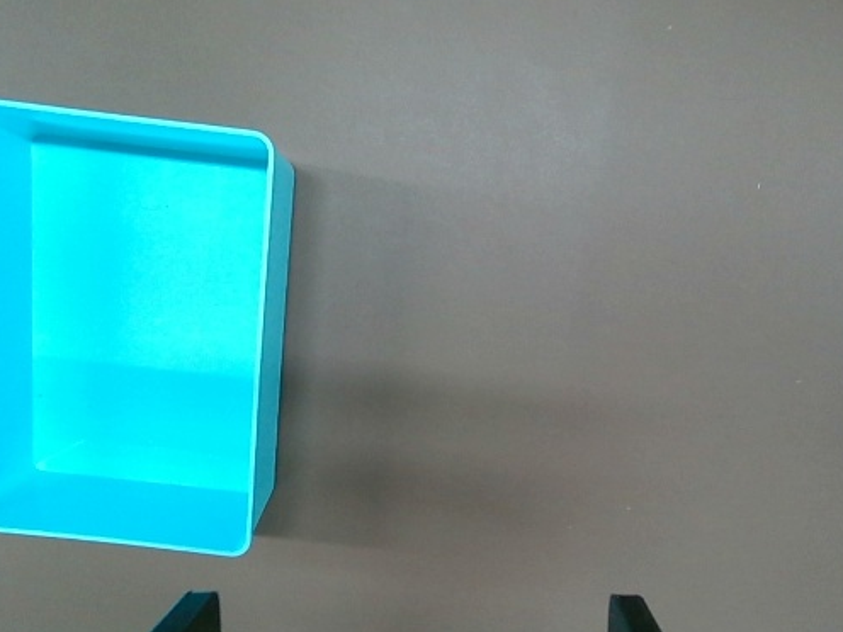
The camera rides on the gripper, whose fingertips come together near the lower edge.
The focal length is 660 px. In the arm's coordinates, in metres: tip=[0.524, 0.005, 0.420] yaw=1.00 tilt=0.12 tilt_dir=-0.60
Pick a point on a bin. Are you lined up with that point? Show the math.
Bin: pixel (271, 321)
Where the gripper would land: (448, 331)
Gap right in the image: about -0.134 m
Gap up in the image: about 0.022 m
Image right, in the arm's axes = (cos(yaw), sin(yaw)) = (cos(1.00), sin(1.00)) = (0.540, 0.841)
Image up, in the arm's axes = (-sin(yaw), cos(yaw)) = (-0.841, 0.540)
Move = gap right * image right + gap up * image up = -0.134 * (0.540, 0.841) + 0.022 * (-0.841, 0.540) = (-0.091, -0.101) m
Goal = tip + move = (0.524, 0.005) + (-0.091, -0.101) = (0.433, -0.096) m
Length of the move = sqrt((-0.091)^2 + (-0.101)^2) = 0.136 m
Lined up (within 0.02 m)? 0.136 >= 0.02, so no
